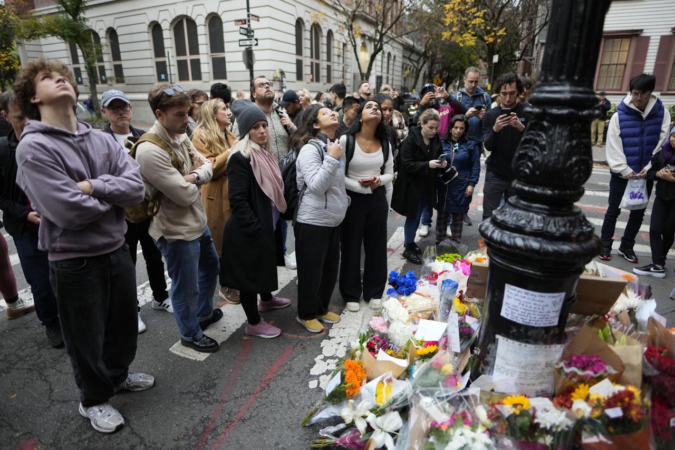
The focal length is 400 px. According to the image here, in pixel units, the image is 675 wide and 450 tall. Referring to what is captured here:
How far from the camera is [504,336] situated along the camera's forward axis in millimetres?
1874

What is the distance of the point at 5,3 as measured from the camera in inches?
793

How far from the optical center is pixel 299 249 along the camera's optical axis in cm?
334

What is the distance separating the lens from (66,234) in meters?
2.10

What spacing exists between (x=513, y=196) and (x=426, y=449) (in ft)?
3.96

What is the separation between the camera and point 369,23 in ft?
86.1

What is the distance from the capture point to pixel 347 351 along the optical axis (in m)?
2.67

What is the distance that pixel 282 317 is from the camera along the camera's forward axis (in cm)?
380

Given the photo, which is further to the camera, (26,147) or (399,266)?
(399,266)

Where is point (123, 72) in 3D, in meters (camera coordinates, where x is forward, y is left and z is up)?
(23.44, 12.53, 8.90)

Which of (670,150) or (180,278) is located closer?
(180,278)

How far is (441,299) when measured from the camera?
2.59 meters

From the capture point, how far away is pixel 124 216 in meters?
2.36

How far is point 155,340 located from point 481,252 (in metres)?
2.80

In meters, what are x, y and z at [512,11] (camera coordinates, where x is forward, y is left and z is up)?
(20.25, -8.83, 10.78)

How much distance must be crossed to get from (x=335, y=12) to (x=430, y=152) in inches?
869

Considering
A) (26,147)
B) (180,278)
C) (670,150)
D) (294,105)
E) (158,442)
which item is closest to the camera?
(26,147)

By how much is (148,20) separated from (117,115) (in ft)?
72.6

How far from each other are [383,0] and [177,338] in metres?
19.0

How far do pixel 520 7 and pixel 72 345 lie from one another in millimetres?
24465

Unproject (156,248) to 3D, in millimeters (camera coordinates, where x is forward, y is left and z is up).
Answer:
(3770, 1698, -221)

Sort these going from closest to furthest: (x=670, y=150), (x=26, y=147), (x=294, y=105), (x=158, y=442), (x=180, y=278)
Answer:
1. (x=26, y=147)
2. (x=158, y=442)
3. (x=180, y=278)
4. (x=670, y=150)
5. (x=294, y=105)

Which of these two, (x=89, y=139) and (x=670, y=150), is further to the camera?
(x=670, y=150)
